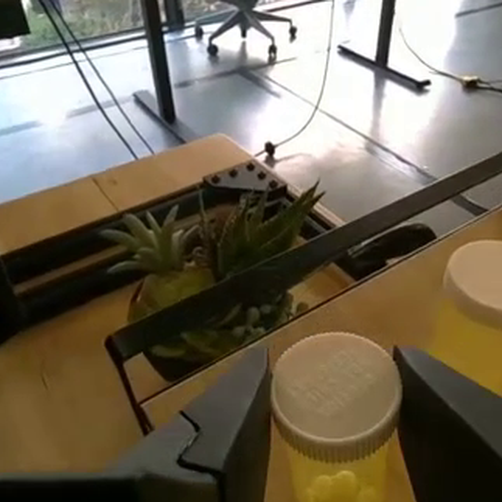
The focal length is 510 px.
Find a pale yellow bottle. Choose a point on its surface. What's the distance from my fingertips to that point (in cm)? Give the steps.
Where the fingertips would meet: pixel (339, 367), depth ≈ 10.9 cm
Pale yellow bottle: pixel (336, 379), depth ≈ 9.7 cm
Forward = object depth - fingertip depth = 9.7 - 10.9 = -1.2 cm
Right of the fingertips ≈ -0.2 cm
Down from the fingertips ≈ 0.0 cm
Straight-line distance = sqrt(forward^2 + right^2 + down^2) = sqrt((-1.2)^2 + (-0.2)^2 + 0.0^2) = 1.2 cm
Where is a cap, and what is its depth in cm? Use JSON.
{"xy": [499, 280], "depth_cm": 12.2}
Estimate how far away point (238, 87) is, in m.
2.812
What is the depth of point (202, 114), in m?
2.571
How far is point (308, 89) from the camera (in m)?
2.788
